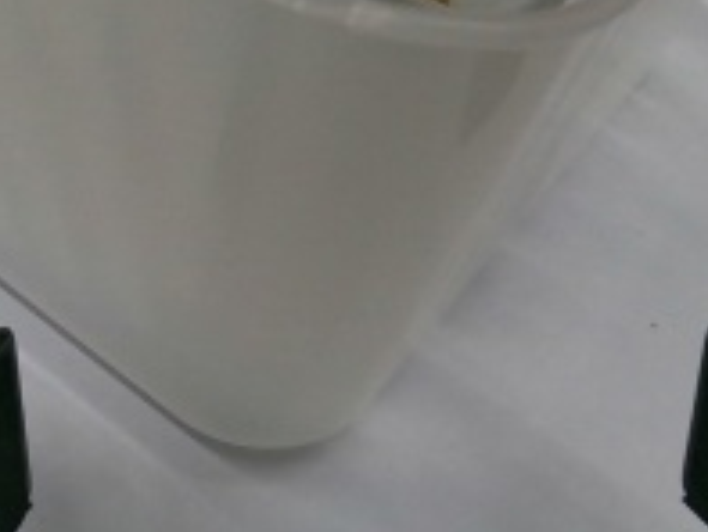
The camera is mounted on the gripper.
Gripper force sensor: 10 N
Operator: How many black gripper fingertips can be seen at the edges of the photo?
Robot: Two
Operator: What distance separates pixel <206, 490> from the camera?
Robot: Measured from the camera, pixel <206, 490> is 130 millimeters away.
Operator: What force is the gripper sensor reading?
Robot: 10 N
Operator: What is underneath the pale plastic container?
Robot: a white surface
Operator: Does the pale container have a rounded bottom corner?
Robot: Yes, it does
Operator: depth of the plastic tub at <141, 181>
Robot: The plastic tub at <141, 181> has a depth from the camera of 92 millimeters.
